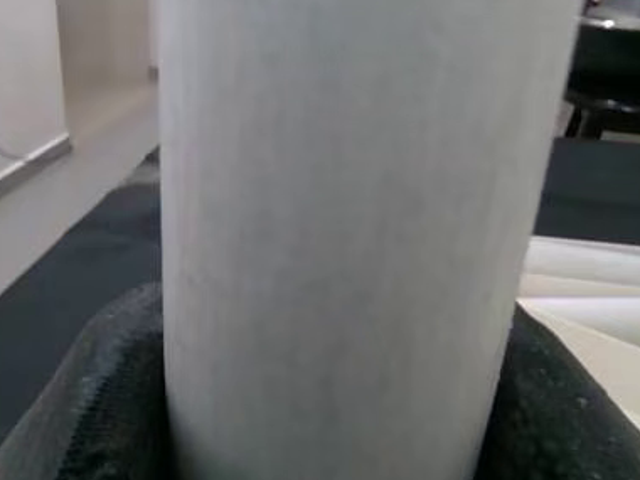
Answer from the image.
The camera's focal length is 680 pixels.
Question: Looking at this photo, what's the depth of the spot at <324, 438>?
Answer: 2.4 inches

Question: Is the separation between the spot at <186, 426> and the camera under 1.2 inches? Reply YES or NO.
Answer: NO

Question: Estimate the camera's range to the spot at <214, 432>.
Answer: 2.5 inches

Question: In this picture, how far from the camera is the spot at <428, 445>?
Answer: 2.5 inches

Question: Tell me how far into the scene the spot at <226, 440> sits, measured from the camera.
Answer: 2.4 inches

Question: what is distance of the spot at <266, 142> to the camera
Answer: 2.1 inches

